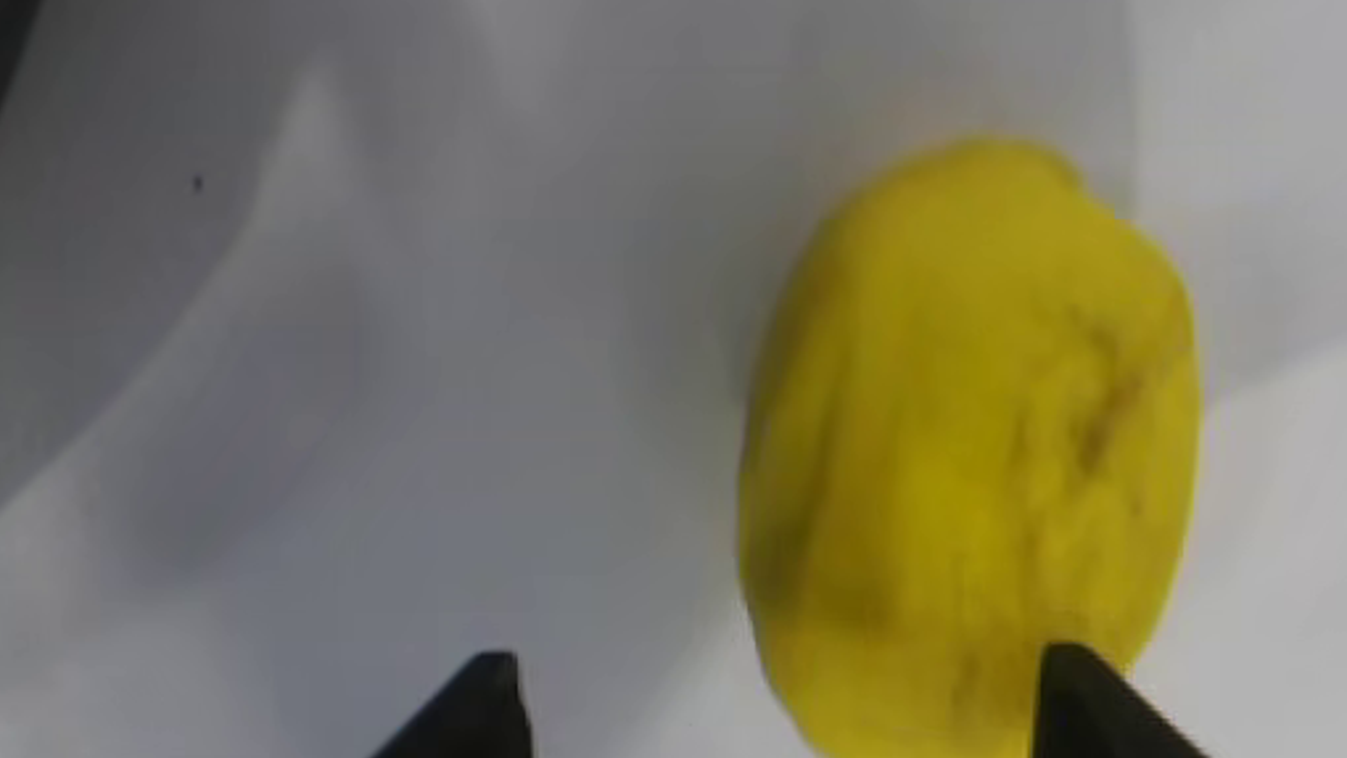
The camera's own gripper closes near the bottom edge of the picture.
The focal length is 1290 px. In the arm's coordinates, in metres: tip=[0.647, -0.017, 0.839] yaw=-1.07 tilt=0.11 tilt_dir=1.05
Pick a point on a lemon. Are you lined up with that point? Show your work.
Lemon: pixel (967, 497)
Going straight down, the gripper lands at: (773, 682)
Offset right in the picture ≈ 0.018 m
Offset up in the picture ≈ 0.022 m
Picture right, in the arm's axes = (cos(yaw), sin(yaw)) = (cos(-1.07), sin(-1.07)) = (0.480, -0.877)
Picture up, in the arm's axes = (-sin(yaw), cos(yaw)) = (0.877, 0.480)
Move = offset right × picture right + offset up × picture up = 0.018 × (0.480, -0.877) + 0.022 × (0.877, 0.480) = (0.028, -0.005) m
Goal = tip + move = (0.647, -0.017) + (0.028, -0.005) = (0.675, -0.022) m
Distance to move = √(0.028² + (-0.005)²) = 0.028 m
Lined up (within 0.02 m)? 0.028 ≥ 0.02, so no
